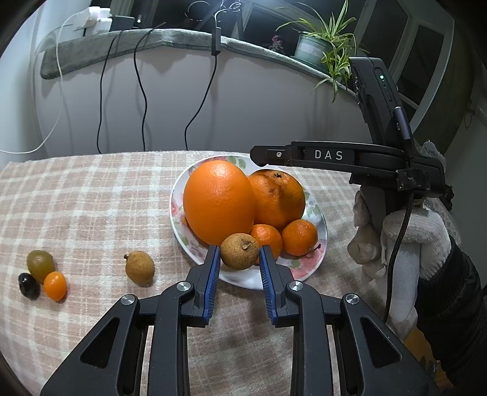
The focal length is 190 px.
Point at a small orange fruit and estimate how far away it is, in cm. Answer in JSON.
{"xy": [300, 234], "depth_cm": 16.7}
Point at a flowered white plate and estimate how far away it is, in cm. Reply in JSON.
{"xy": [303, 266], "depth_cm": 16.9}
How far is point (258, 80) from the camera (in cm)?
38.3
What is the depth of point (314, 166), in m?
0.120
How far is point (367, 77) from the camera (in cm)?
9.1
